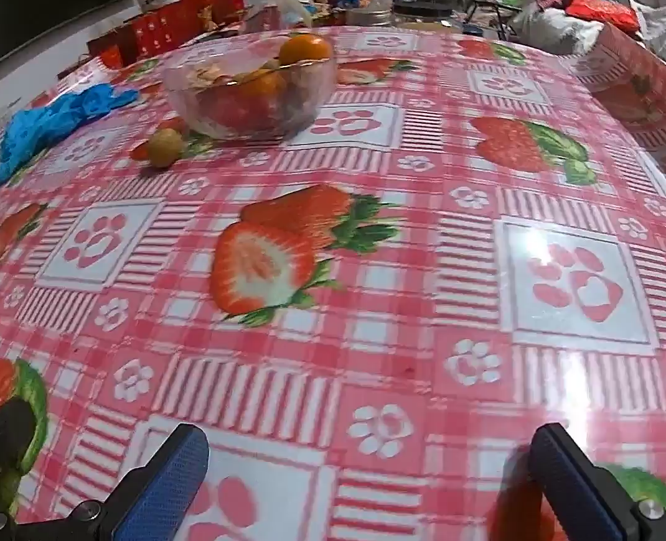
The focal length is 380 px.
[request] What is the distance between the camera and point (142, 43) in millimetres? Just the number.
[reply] 1556
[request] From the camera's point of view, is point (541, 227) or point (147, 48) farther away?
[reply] point (147, 48)
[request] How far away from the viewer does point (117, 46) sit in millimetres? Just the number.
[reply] 1488
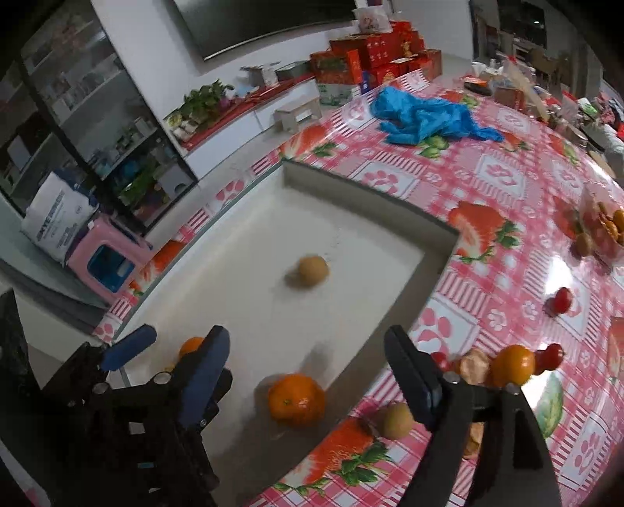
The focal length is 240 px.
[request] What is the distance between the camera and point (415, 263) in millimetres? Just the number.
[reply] 188
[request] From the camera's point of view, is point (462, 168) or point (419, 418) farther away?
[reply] point (462, 168)
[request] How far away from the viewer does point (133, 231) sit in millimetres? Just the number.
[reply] 1156
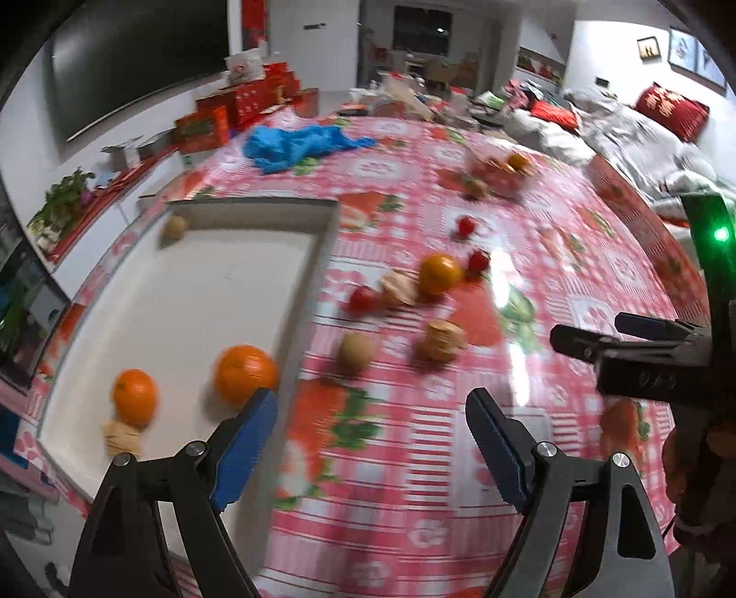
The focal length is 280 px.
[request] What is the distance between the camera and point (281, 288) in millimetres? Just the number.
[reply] 219
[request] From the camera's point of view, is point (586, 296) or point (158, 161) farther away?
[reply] point (158, 161)
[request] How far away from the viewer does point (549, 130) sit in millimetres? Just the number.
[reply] 1318
